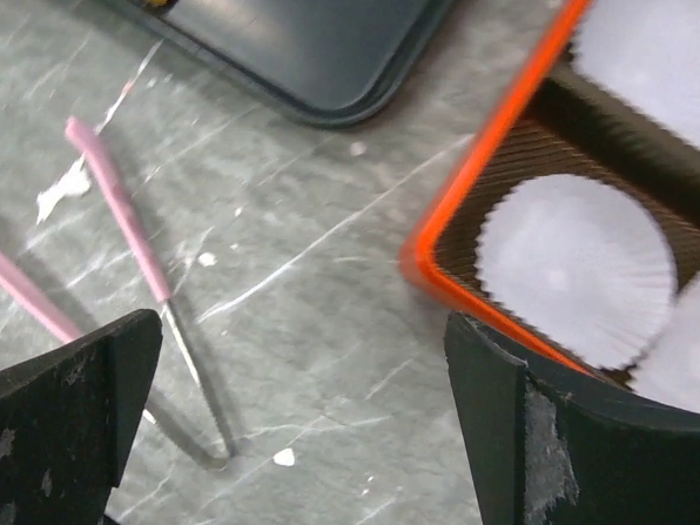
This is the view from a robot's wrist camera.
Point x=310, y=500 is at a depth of 25.3 cm.
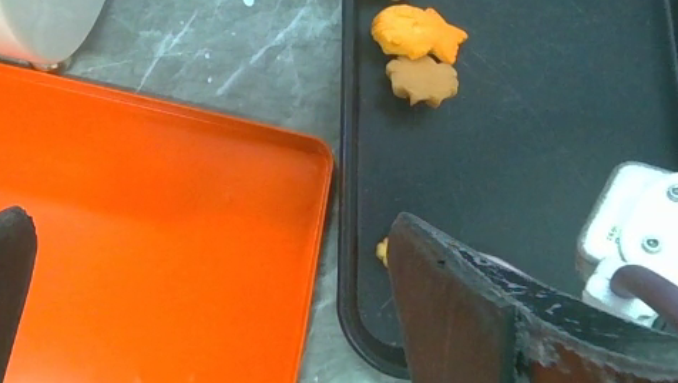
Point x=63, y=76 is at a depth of 34.9 cm.
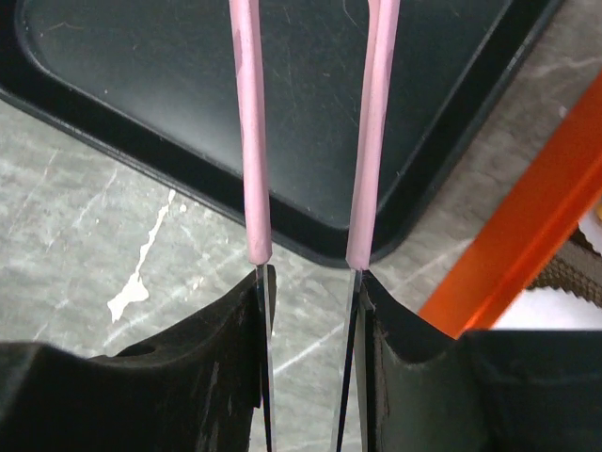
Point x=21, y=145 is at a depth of 23.5 cm.
